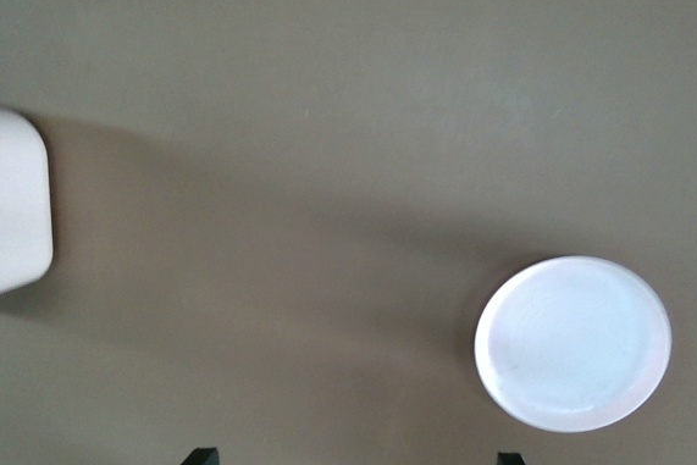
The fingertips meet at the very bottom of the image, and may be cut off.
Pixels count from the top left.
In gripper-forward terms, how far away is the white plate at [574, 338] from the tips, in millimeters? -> 314 millimeters
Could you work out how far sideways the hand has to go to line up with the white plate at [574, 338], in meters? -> 0.20 meters to the right
